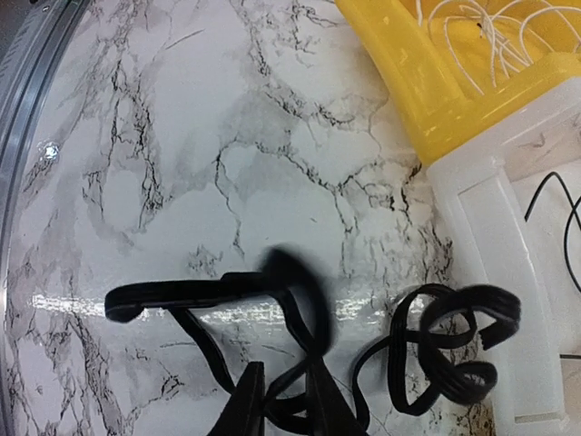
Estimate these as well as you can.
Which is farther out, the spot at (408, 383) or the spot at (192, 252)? the spot at (192, 252)
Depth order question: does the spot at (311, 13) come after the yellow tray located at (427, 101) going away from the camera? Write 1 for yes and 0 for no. 1
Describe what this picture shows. A gripper's dark fingers reach over a white marble-patterned surface where a black strap or flat cable lies in loops, with a yellow container and a white container holding thin cables on the right.
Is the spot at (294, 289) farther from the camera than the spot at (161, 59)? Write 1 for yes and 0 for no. 0
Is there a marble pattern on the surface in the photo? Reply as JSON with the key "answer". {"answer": "yes"}
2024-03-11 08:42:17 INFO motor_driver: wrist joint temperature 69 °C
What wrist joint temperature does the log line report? 69 °C
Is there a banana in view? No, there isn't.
